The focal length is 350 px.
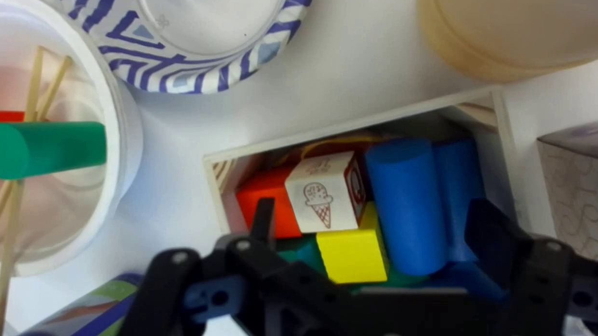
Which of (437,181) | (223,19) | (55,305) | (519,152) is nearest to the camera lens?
(437,181)

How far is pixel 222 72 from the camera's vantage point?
187mm

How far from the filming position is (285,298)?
0.288 ft

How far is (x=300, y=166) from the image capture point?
0.610 feet

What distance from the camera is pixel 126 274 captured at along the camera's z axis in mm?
253

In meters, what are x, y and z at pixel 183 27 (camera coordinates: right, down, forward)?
(-0.072, -0.088, 0.225)

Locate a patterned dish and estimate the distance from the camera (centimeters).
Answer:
(194, 78), 19.0 centimeters

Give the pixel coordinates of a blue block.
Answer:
(407, 208)

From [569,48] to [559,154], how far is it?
0.073 meters

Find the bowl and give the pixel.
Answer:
(132, 145)

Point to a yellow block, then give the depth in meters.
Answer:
[353,256], 0.171 meters

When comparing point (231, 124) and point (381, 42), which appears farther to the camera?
point (231, 124)

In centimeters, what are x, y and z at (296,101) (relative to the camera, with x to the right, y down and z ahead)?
(-0.2, -4.0, 21.6)

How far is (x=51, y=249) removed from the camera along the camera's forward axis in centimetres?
20.3

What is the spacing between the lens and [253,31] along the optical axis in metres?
0.215

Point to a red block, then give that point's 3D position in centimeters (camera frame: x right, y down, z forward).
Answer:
(267, 185), at (-1.6, 0.9, 17.9)

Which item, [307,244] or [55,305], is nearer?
[307,244]

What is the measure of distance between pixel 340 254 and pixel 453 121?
93mm

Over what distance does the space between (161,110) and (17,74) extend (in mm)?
97

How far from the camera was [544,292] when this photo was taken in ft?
0.282

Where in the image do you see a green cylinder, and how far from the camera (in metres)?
(64, 143), 0.201 metres

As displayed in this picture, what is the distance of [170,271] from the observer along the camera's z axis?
10.1 cm

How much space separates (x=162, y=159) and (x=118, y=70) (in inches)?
2.54
